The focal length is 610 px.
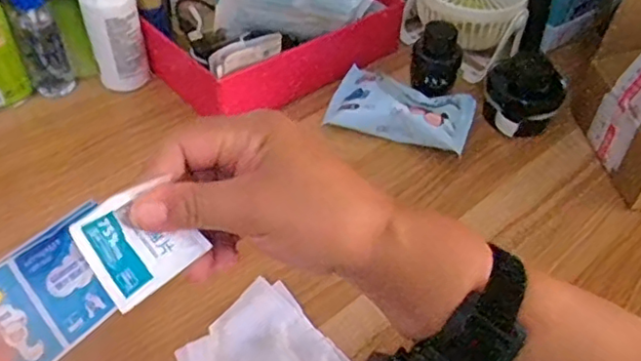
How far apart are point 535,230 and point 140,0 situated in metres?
0.391

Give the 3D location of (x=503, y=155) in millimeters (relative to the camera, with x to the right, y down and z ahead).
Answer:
(164, -22, 529)

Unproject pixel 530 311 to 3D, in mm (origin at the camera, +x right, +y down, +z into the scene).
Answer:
(107, 66, 303)

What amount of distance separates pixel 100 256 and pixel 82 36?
338 millimetres

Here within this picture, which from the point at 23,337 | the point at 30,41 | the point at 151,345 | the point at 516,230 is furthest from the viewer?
the point at 30,41

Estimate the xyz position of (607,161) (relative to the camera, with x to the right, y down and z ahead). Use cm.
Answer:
(24.8, -1.6, 50.7)

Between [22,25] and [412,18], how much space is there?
0.376m

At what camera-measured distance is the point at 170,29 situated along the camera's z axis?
577mm

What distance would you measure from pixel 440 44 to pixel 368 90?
81 millimetres

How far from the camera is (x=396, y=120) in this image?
1.690 feet

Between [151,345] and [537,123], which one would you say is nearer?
[151,345]

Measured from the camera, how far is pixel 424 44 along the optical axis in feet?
1.800

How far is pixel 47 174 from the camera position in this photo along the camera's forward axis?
0.504 metres

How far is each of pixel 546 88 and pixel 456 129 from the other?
102 millimetres

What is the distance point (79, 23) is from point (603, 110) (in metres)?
0.464

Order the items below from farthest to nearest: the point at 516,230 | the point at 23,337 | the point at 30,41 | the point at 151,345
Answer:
the point at 30,41 > the point at 516,230 > the point at 151,345 > the point at 23,337

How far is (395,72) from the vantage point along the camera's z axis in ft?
1.957

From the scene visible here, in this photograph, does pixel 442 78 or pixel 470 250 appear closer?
pixel 470 250

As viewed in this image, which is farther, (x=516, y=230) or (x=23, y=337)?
(x=516, y=230)

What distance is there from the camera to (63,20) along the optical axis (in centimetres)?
53.6

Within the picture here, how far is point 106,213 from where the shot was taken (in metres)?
0.273

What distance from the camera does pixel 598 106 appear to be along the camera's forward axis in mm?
515

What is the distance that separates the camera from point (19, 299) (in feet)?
0.950
